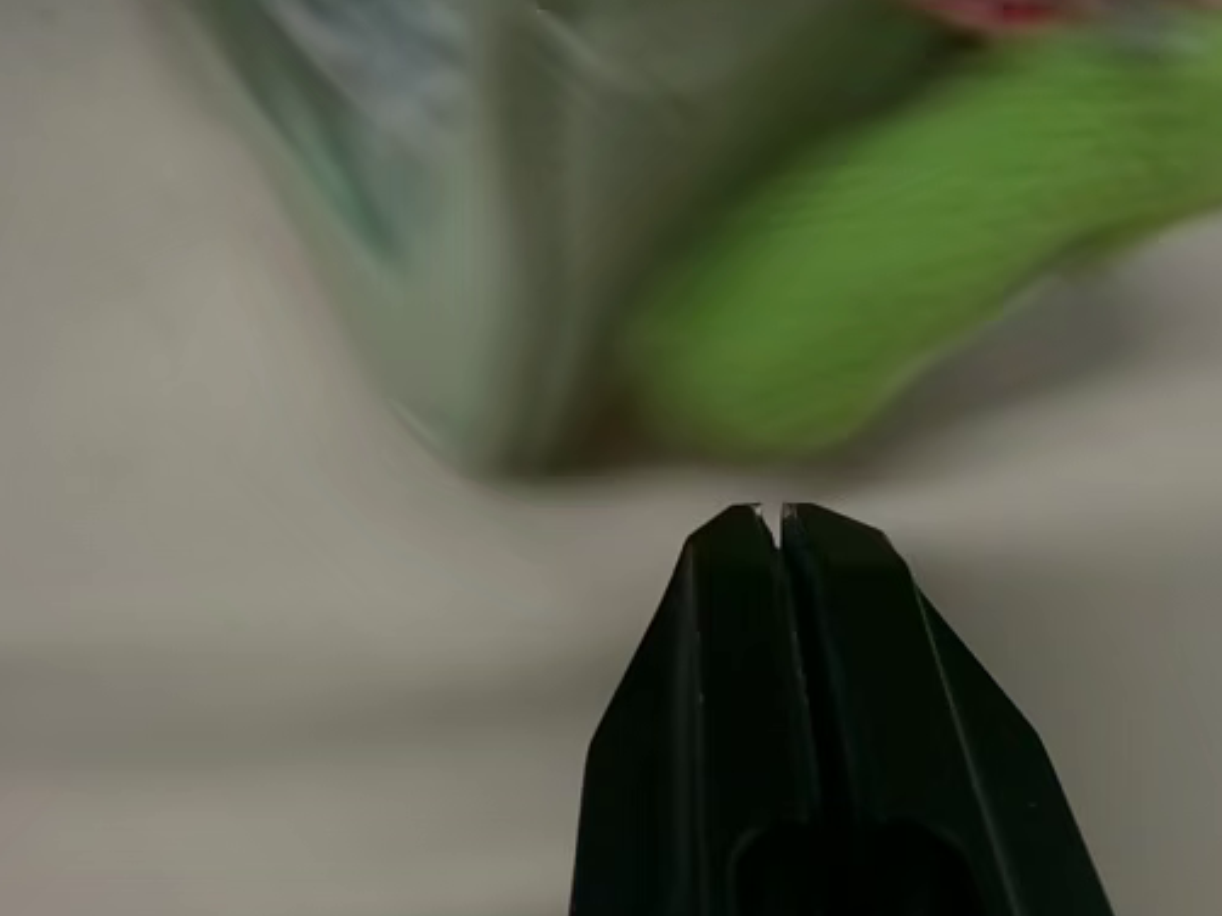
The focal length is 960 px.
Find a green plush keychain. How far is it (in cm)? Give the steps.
Pixel: (985, 219)
Edge pixels: (929, 90), (1038, 279)
Size in the image = √((1038 − 929)² + (279 − 90)²) = 218 px
Physical size ≈ 2.2 cm
Depth = focal length × physical size / size in the image = 960 × 2.2 / 218 = 9.7 cm
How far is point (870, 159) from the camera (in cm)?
8.8
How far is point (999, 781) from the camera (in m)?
0.062
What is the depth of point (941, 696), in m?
0.066
